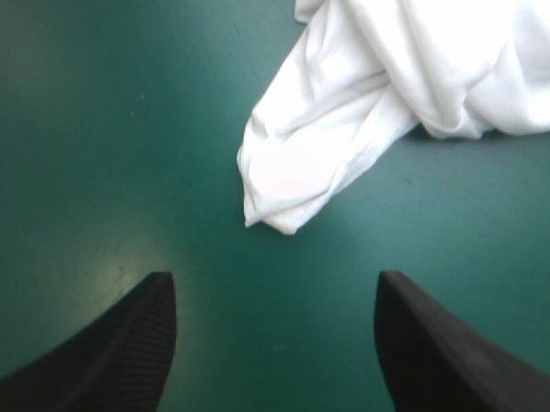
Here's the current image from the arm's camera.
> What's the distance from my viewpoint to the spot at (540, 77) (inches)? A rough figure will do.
10 in
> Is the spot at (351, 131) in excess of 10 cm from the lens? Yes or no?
Yes
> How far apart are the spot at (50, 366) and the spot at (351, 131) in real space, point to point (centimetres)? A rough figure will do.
22 cm
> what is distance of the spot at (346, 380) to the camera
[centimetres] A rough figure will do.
28 cm
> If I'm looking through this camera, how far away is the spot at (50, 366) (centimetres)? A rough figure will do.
7 cm
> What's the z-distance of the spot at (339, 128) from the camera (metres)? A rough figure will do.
0.27 m
